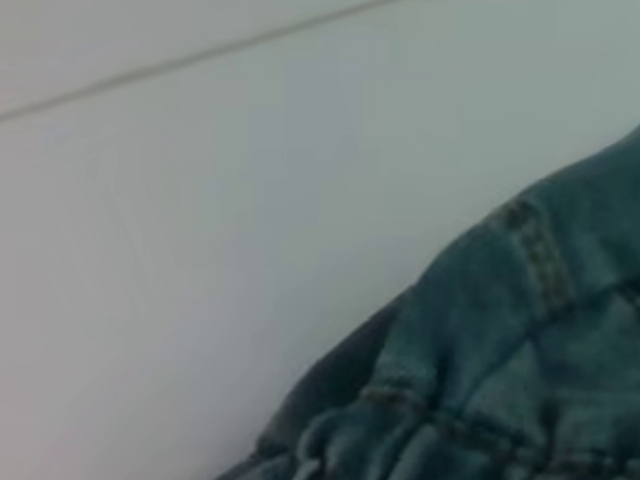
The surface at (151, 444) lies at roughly 11.2in from the camera.
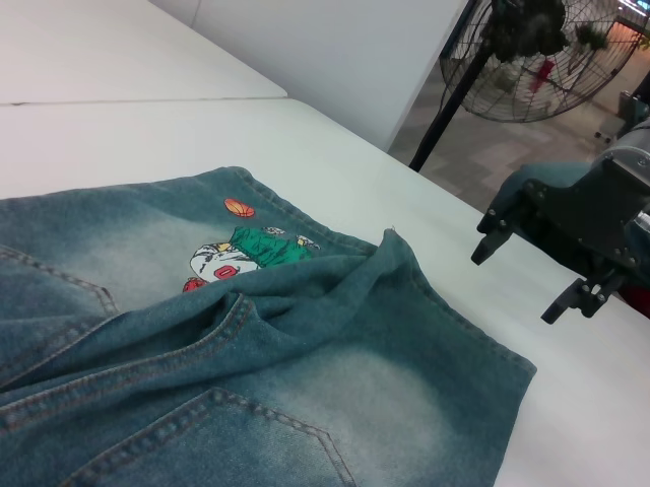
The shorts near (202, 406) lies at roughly 12.4in from the camera.
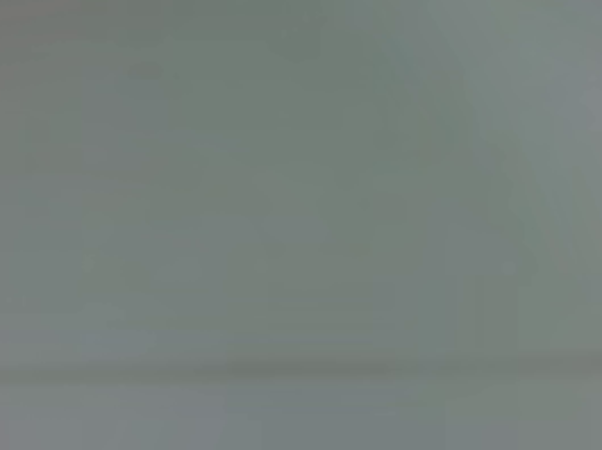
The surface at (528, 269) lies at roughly 19.9in from the camera.
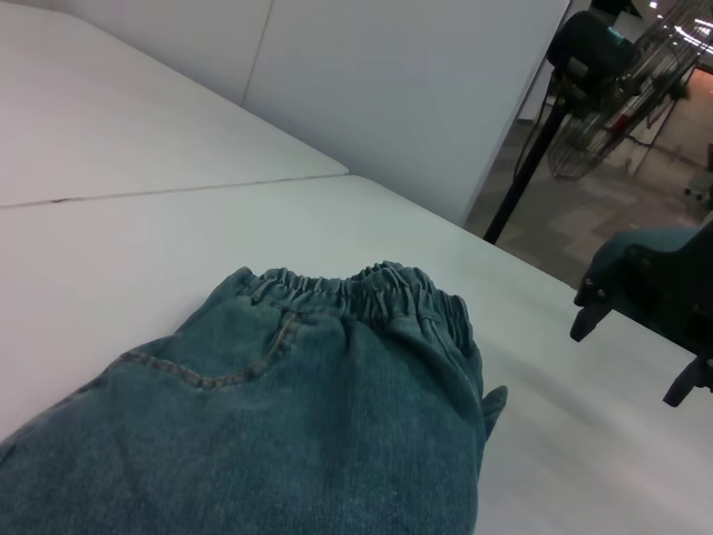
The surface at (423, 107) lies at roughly 36.2in from the camera.
